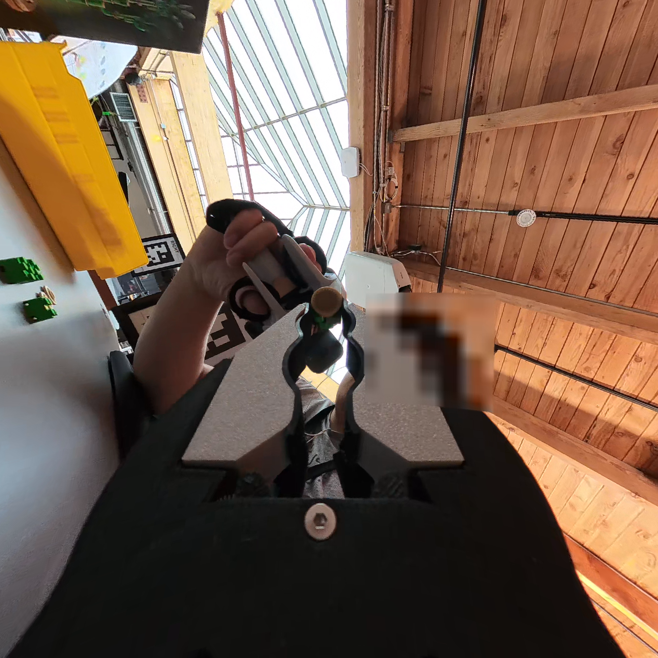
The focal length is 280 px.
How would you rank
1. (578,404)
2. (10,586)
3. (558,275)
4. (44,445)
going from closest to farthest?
(10,586)
(44,445)
(558,275)
(578,404)

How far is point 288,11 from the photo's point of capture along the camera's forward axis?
4476mm

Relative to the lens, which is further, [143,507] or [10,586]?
[10,586]

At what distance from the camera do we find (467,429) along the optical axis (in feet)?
0.232

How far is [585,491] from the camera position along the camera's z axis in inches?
102.46

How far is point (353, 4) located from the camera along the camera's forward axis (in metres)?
2.160

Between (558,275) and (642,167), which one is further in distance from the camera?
(558,275)

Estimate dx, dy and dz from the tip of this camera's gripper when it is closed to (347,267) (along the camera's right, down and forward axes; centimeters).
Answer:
(19.6, -62.7, 274.0)

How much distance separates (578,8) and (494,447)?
9.524 ft

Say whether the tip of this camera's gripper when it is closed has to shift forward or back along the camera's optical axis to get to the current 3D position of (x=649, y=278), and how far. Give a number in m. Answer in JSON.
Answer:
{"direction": "forward", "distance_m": 1.666}

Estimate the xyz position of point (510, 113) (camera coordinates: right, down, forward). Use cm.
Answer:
(122.5, -145.5, 186.7)

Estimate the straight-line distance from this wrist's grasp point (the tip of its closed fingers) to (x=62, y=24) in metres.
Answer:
0.476

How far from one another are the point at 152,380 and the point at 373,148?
296.3cm

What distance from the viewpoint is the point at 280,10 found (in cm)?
457.6

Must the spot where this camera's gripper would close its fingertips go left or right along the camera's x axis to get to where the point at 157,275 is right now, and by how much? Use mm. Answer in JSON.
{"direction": "left", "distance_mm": 1496}

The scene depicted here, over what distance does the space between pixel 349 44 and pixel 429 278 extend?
211.5cm

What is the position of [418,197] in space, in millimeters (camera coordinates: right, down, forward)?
(950, -1392, 2916)

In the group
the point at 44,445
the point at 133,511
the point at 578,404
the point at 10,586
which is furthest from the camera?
the point at 578,404

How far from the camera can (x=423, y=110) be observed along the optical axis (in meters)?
2.572

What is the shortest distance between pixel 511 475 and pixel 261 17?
7.533 m

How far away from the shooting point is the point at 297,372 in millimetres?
108

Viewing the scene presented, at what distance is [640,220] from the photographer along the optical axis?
1.743 meters

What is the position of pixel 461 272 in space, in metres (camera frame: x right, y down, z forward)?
(1.333, -0.567, 2.779)

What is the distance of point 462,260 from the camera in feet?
9.096

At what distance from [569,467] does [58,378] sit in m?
3.717

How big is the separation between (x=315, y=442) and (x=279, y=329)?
1.303ft
